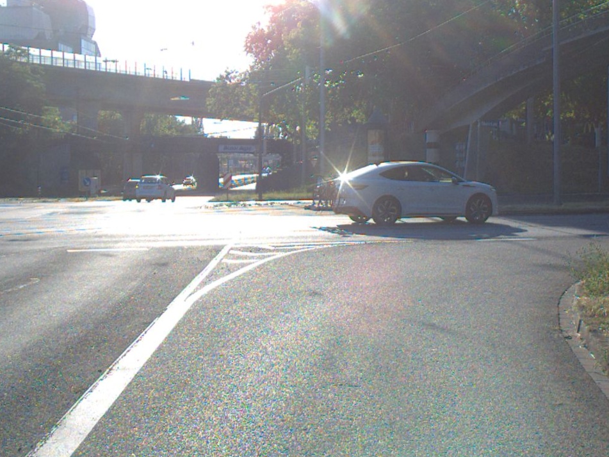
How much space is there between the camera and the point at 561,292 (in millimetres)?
13229

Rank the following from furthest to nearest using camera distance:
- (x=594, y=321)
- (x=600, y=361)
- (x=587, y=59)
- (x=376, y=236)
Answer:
(x=587, y=59), (x=376, y=236), (x=594, y=321), (x=600, y=361)

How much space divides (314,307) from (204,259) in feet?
20.2

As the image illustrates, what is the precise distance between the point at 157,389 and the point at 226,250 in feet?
39.6

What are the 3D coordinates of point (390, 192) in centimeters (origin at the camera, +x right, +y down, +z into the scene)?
(225, -90, 2699)

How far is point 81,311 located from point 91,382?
4.03 meters

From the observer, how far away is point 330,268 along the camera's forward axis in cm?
1580

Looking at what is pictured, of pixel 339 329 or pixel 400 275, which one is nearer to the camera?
pixel 339 329

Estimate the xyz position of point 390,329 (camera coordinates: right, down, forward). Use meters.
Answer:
(0.82, 0.92, 9.97)

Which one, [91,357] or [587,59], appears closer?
[91,357]

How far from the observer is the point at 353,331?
9.85m

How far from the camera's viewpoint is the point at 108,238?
22436 mm

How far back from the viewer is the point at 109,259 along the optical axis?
694 inches

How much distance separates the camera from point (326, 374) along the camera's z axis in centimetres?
784

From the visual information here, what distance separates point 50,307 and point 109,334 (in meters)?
2.18

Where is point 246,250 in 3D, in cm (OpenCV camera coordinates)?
(-107, 38, 1916)

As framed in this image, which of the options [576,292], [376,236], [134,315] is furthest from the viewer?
[376,236]

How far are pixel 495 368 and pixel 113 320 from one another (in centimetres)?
417

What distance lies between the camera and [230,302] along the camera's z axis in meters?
11.9

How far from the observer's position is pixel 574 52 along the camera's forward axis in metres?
47.5

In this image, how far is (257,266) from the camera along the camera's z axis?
16192mm

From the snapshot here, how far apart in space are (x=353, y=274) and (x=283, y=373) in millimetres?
7371

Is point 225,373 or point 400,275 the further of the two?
point 400,275
